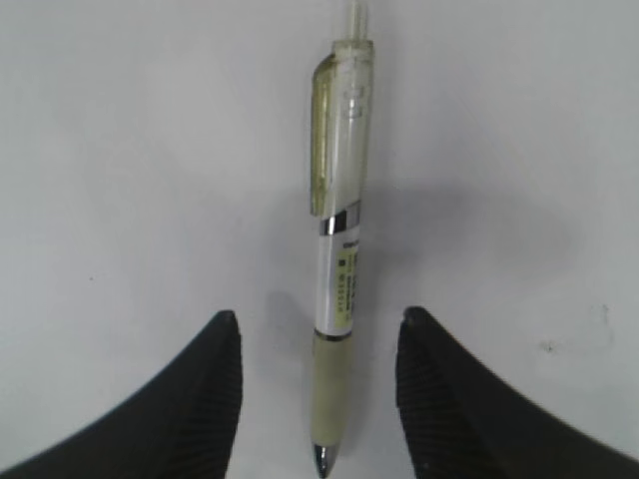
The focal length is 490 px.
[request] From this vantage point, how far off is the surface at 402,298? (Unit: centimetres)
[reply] ~15.5 cm
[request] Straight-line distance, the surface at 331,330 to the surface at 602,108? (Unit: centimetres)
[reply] ~9.9 cm
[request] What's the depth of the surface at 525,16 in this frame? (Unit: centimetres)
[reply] ~13.1 cm
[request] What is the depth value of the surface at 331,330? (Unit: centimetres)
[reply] ~14.8 cm
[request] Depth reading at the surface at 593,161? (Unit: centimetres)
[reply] ~13.9 cm
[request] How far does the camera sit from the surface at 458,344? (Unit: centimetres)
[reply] ~9.8 cm
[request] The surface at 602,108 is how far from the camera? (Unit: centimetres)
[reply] ~13.5 cm
